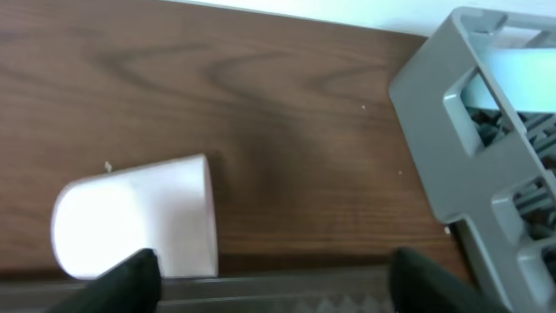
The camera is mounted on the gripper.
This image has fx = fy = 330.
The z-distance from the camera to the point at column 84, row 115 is 0.265m.
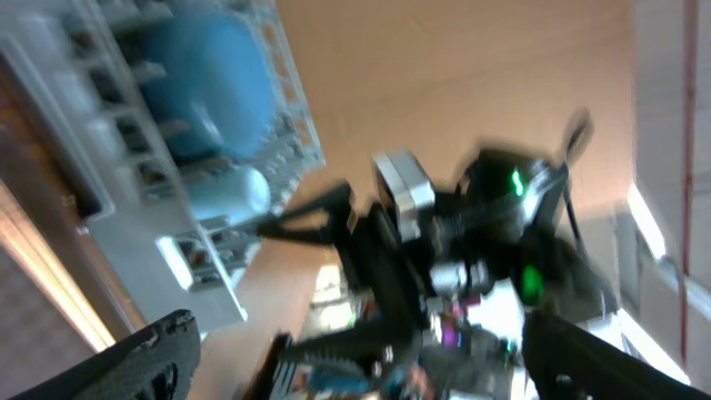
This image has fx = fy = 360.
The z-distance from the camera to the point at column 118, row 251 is 0.327m.
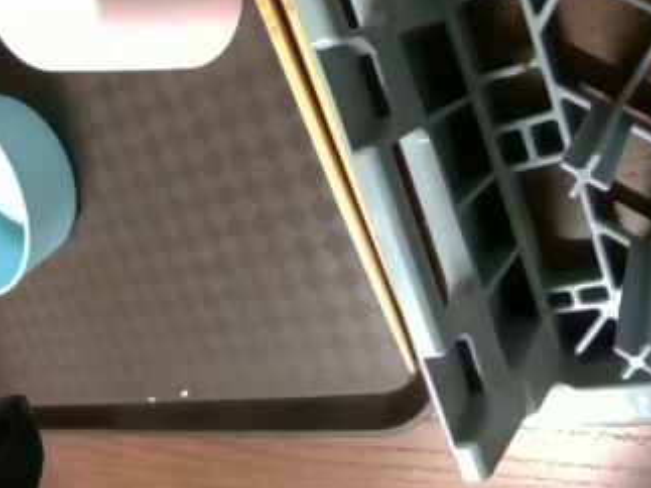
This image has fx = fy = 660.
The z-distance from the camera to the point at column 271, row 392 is 0.369m.
